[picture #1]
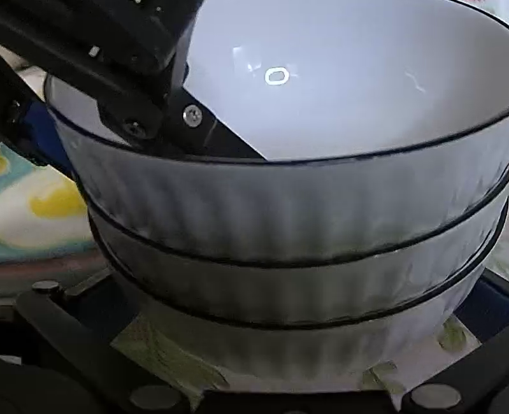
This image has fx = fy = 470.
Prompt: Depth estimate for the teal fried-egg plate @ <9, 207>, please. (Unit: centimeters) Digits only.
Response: 27.3

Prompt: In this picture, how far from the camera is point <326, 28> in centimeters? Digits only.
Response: 14.7

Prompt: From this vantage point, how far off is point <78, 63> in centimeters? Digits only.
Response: 8.3

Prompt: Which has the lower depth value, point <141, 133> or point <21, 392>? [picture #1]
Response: point <21, 392>

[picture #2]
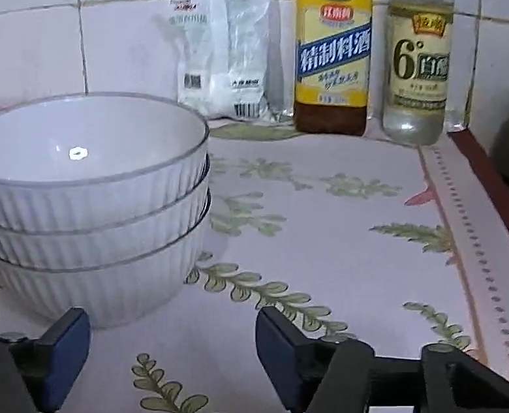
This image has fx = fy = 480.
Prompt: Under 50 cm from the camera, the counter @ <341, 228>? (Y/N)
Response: Y.

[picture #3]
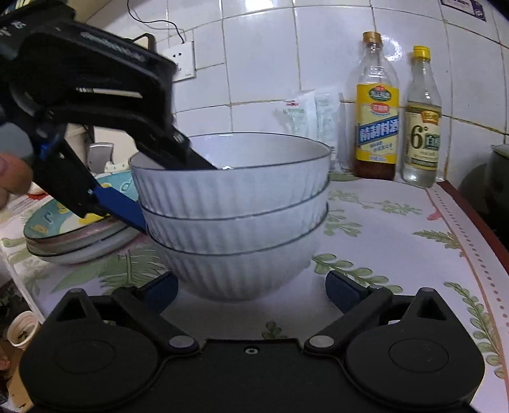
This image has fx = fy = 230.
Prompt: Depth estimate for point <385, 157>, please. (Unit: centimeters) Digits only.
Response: 33.2

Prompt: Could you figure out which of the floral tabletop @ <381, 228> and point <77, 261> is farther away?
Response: floral tabletop @ <381, 228>

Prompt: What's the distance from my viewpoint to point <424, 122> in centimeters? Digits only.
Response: 27.6

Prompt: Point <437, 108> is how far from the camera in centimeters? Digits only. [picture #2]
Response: 45.3

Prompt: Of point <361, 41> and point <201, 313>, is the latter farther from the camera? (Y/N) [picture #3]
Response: N.

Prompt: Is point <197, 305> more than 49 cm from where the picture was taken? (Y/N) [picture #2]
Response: N.

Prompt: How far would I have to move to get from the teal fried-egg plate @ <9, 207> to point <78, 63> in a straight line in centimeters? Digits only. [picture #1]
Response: 22.7

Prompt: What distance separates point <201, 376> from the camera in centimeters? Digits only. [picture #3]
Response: 4.5

